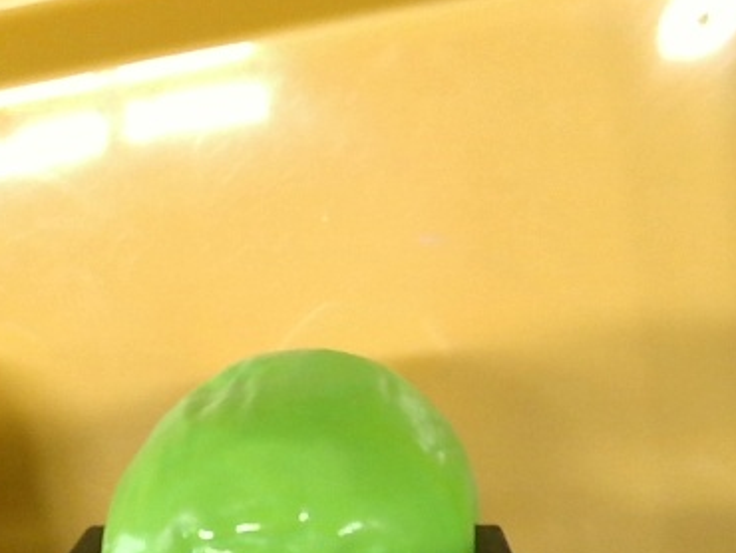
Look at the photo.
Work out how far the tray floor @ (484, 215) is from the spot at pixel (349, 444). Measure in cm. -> 9.8 cm
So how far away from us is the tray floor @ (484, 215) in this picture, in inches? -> 8.4 in
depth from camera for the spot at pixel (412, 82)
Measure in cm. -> 21.1 cm
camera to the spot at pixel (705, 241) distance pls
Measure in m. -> 0.208 m
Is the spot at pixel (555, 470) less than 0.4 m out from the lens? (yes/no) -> yes
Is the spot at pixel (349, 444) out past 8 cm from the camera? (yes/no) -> yes
